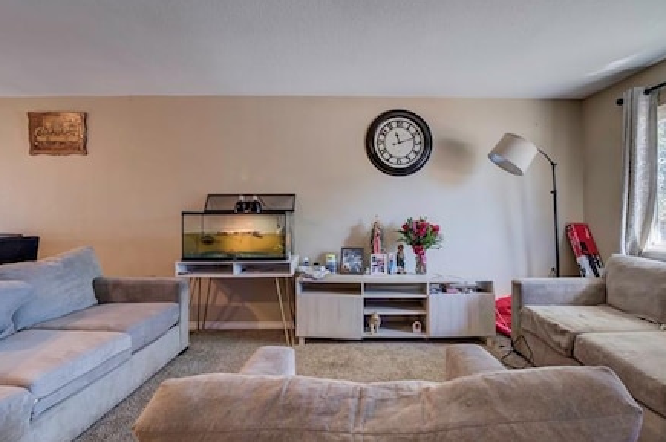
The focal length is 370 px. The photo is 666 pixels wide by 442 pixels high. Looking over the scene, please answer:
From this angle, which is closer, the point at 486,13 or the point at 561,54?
the point at 486,13

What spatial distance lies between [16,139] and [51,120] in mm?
416

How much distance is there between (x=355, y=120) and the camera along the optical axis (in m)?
3.61

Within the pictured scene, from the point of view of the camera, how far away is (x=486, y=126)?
3.55 meters

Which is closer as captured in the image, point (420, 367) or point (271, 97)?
point (420, 367)

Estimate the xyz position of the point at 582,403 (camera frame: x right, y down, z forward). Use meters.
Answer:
(0.46, 0.34, 0.65)

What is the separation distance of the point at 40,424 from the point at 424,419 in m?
1.88

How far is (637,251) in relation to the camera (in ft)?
8.83

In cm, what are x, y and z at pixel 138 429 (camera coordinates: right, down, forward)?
(-34, 37, 71)

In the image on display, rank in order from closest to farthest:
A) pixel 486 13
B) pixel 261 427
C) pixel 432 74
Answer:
pixel 261 427 < pixel 486 13 < pixel 432 74

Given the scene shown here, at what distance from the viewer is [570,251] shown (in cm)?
353

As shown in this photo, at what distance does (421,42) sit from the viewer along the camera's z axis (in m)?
2.40

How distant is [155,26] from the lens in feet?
7.65

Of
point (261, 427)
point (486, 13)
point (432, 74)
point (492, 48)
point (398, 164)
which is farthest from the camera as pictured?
point (398, 164)

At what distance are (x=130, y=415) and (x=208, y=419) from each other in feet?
6.12

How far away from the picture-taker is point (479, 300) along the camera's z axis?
3050mm

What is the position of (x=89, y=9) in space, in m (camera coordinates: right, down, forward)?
(-1.35, -1.19, 2.16)

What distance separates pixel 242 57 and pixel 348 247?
192cm

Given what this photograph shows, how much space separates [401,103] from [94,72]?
2.67 m

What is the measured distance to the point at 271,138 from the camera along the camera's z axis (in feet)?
12.1

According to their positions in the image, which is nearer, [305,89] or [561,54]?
[561,54]

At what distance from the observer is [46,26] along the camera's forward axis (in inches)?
93.6

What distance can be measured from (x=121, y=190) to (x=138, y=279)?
1217 mm
